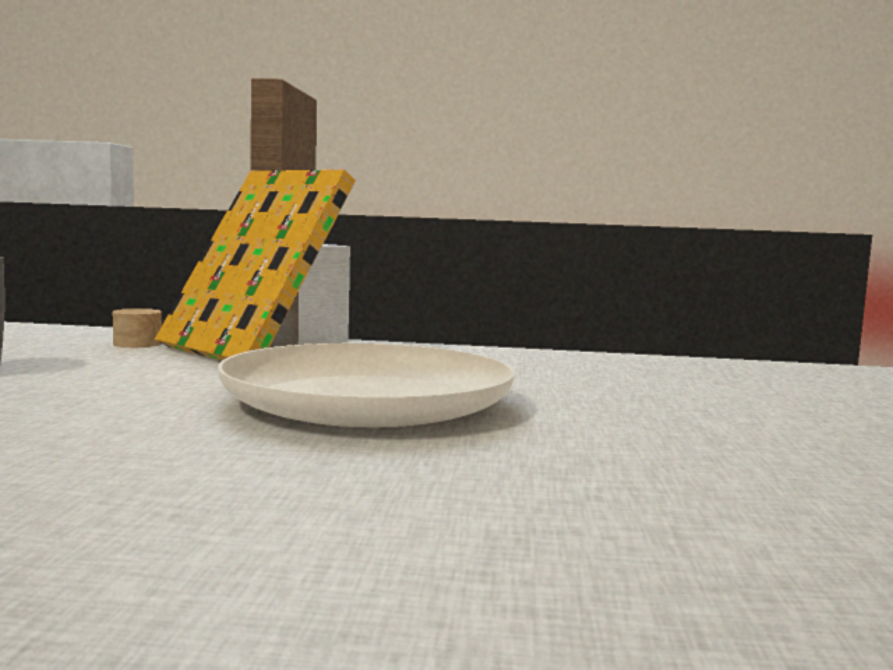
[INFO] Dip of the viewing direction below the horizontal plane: 8°
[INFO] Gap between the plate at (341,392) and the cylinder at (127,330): 18 centimeters
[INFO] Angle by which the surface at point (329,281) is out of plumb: 0°
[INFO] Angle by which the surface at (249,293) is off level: 57°
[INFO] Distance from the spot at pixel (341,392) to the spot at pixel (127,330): 25 centimeters
